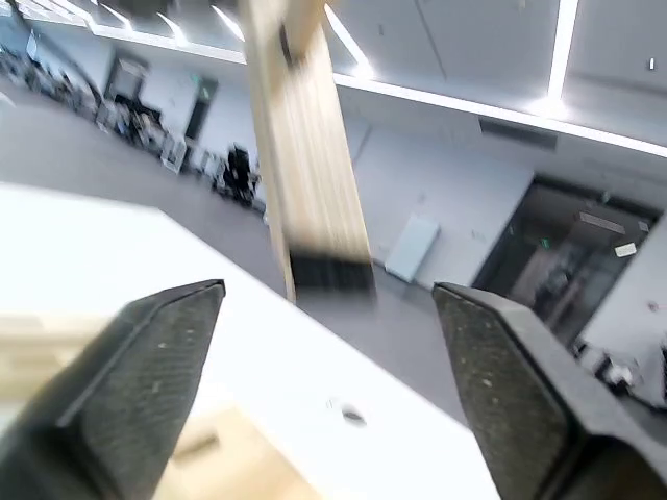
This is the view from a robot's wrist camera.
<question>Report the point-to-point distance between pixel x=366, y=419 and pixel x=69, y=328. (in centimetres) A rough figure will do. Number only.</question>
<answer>30</answer>
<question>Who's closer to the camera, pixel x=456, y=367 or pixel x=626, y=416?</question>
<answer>pixel x=626, y=416</answer>
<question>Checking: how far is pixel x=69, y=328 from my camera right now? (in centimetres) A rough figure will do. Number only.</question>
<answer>27</answer>
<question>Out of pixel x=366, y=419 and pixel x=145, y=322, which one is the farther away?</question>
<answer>pixel x=366, y=419</answer>
